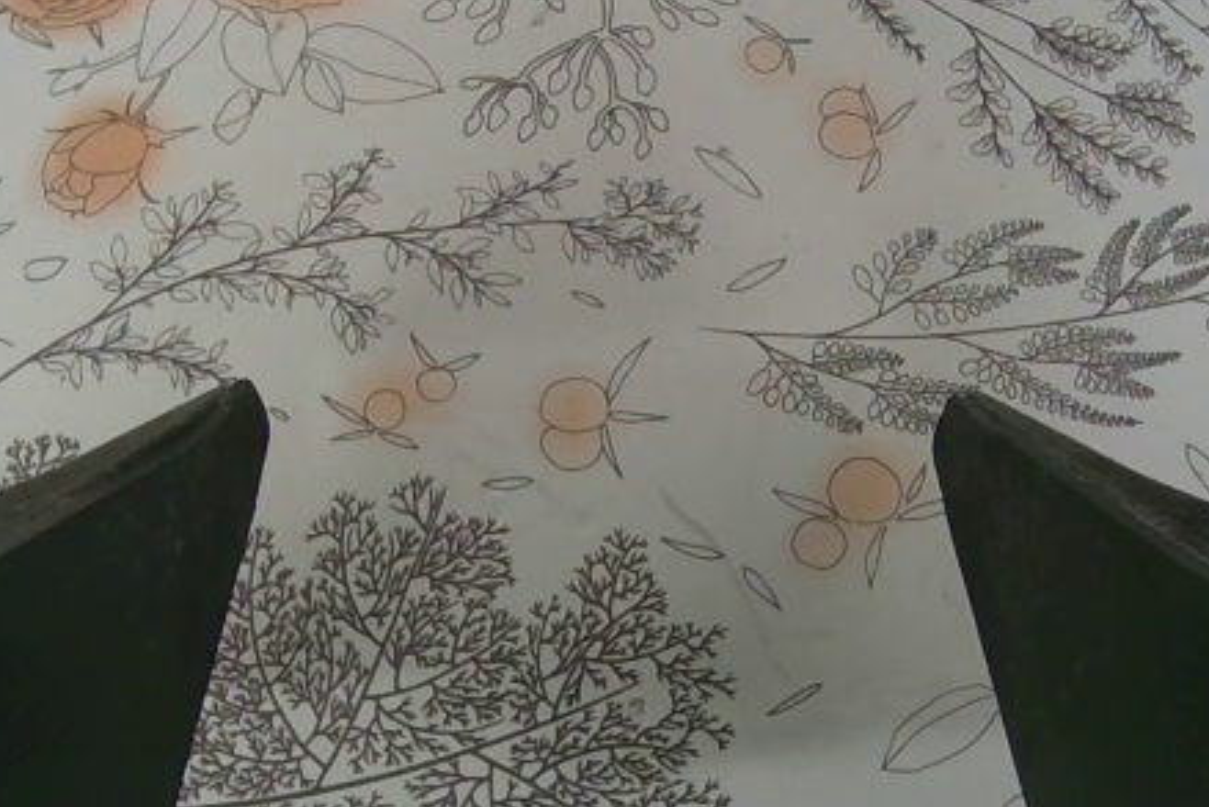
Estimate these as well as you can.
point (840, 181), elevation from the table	0.0 inches
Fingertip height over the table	1.0 inches
